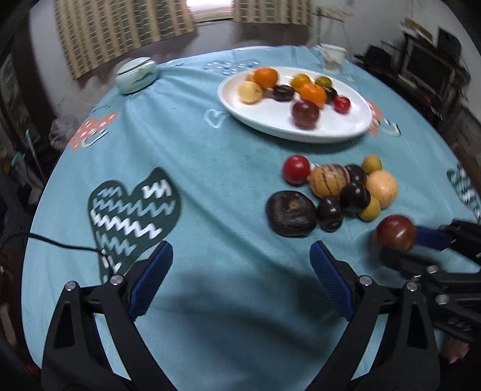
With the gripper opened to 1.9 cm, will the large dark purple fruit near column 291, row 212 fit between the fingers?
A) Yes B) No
B)
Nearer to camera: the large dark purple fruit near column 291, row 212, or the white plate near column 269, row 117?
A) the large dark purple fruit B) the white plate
A)
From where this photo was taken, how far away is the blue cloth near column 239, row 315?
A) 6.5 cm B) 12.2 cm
B)
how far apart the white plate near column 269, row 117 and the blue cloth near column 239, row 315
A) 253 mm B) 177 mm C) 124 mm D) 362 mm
A)
